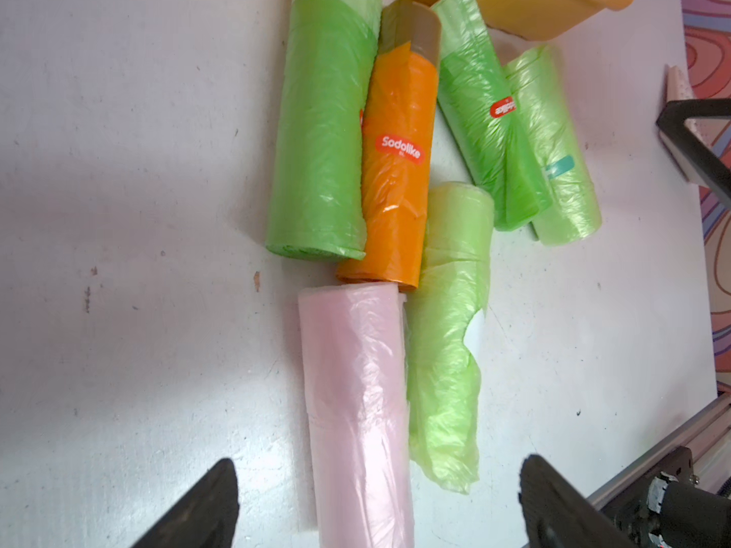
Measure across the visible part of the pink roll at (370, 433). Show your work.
Real size ≈ 4.8 cm
Edge pixels: (310, 438), (408, 430)
Size in pixels = √((408 - 310)² + (438 - 430)²) = 98 px
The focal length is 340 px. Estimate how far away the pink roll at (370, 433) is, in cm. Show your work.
Depth = focal length · real size / size in pixels = 340 · 4.8 / 98 = 16.7 cm
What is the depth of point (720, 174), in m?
0.22
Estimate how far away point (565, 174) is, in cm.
25.4
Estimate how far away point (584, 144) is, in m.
0.35
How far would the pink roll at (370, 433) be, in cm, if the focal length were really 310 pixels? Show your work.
Depth = focal length · real size / size in pixels = 310 · 4.8 / 98 = 15.2 cm
